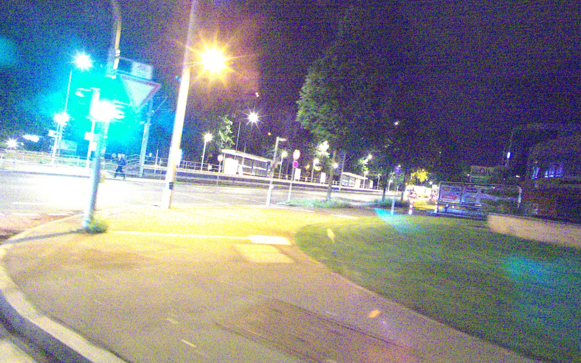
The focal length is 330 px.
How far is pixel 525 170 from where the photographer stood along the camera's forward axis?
180ft

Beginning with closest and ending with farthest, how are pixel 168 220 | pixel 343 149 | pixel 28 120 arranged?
pixel 168 220 → pixel 343 149 → pixel 28 120

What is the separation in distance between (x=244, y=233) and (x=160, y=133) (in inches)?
2578

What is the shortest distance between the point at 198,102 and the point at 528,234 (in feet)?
178

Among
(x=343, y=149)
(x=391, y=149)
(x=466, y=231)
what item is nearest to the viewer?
(x=466, y=231)

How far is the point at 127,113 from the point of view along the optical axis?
1695 inches

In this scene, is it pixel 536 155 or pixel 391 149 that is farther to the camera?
pixel 536 155

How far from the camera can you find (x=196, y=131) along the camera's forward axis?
57.6 m

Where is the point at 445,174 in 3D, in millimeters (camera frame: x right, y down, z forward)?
(26095, -1161, 55166)

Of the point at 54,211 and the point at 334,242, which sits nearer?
the point at 334,242

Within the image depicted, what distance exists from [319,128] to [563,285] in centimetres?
1984

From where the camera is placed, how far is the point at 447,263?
18.1 feet

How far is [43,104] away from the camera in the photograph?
134 feet

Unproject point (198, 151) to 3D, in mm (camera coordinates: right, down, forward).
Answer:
(-16057, -5092, 57250)

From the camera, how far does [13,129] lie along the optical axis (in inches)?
1849

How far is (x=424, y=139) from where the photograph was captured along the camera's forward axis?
3474 cm

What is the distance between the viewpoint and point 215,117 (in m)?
54.0

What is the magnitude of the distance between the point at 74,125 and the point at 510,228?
50482mm

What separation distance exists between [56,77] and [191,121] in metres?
19.4

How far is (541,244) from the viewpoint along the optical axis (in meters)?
6.02

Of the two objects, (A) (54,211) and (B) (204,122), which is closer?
(A) (54,211)

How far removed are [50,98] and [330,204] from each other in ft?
130

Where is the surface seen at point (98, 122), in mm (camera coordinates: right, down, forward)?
(-4231, -1241, 7185)
